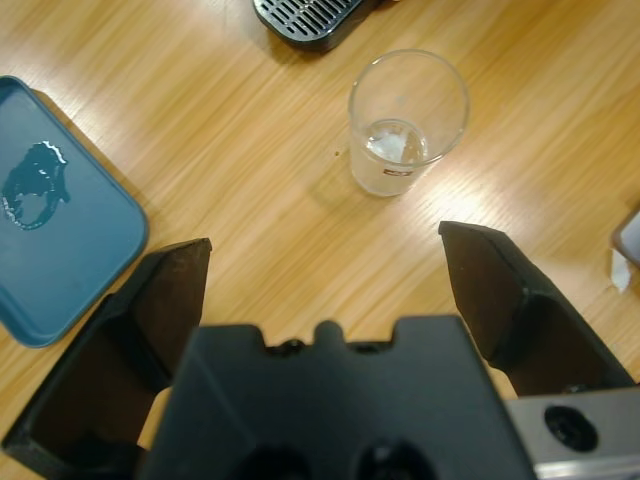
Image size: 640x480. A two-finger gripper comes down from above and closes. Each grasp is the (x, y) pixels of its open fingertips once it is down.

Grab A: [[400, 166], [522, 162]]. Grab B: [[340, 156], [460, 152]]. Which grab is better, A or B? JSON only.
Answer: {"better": "B", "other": "finger_hits_object"}

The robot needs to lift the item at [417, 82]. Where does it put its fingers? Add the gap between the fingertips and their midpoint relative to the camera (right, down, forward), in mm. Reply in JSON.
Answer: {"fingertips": [[340, 137], [437, 176]], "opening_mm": 90, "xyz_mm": [53, -89, 256]}

